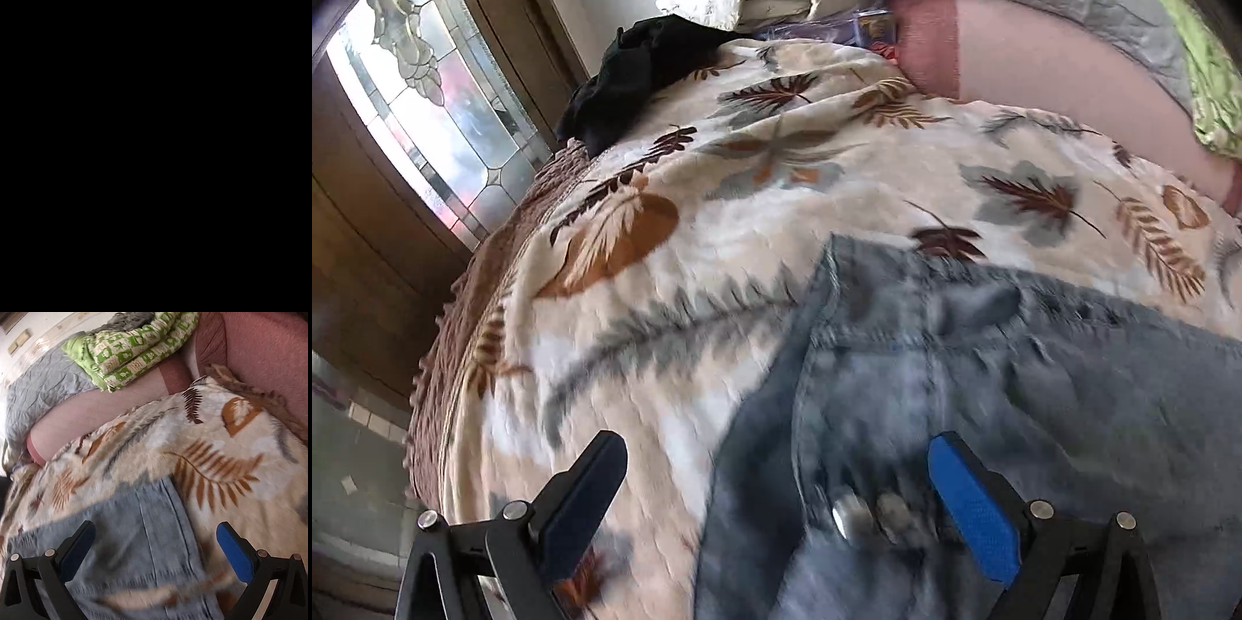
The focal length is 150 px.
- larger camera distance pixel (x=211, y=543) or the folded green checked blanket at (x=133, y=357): the folded green checked blanket at (x=133, y=357)
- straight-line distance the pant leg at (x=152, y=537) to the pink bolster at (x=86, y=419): 0.48 meters
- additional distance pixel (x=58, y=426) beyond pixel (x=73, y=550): 0.42 meters
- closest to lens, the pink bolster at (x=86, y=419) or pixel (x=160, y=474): pixel (x=160, y=474)
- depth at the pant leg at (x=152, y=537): 0.19 meters
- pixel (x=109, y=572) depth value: 0.16 meters
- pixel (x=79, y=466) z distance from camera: 0.38 meters
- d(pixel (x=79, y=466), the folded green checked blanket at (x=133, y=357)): 0.35 meters
